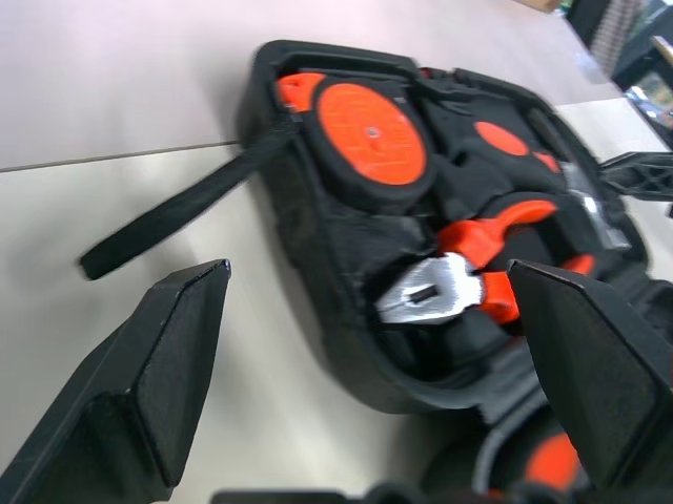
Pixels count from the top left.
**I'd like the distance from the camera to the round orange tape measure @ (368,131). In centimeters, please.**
Approximately 15.3cm

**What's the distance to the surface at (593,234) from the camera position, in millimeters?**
Approximately 218mm

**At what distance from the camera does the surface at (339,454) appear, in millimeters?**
Approximately 125mm

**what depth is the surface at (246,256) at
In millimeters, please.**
Approximately 141mm

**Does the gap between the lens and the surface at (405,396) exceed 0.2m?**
Nope

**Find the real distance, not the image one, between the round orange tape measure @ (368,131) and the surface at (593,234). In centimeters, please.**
Approximately 14.7cm

